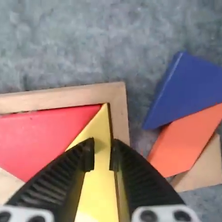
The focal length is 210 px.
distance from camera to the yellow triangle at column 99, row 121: 118 mm
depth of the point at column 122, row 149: 113 mm
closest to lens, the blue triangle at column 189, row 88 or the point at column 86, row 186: the blue triangle at column 189, row 88
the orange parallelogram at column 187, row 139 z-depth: 121 mm
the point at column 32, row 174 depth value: 128 mm
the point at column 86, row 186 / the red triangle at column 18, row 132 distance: 53 mm
